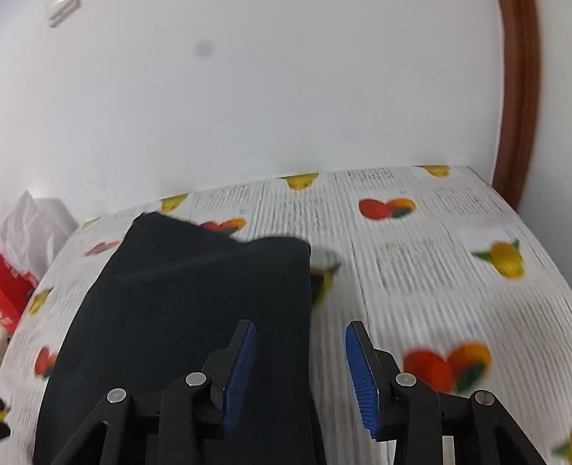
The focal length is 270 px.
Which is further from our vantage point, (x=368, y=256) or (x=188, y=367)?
(x=368, y=256)

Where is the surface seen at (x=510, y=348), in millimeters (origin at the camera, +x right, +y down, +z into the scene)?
(206, 102, 170)

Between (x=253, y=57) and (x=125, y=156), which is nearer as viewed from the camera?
(x=253, y=57)

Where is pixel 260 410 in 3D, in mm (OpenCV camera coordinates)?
(-16, 104, 136)

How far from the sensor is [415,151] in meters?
0.44

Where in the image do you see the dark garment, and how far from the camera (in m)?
[189, 320], 0.202 m

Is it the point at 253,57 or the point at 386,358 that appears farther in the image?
the point at 253,57

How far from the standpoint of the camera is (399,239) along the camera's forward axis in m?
0.31

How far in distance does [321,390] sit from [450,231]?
25.4cm

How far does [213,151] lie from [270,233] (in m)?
0.21

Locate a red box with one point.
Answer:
(2, 289)

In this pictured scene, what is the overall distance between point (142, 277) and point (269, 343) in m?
0.16

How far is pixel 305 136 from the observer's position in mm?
442

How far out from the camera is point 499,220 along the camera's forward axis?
0.30 meters

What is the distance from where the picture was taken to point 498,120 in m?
0.38

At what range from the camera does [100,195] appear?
0.51 metres

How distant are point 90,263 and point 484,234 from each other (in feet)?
2.06

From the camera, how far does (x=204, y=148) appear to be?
0.46 metres

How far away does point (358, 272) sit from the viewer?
11.18 inches
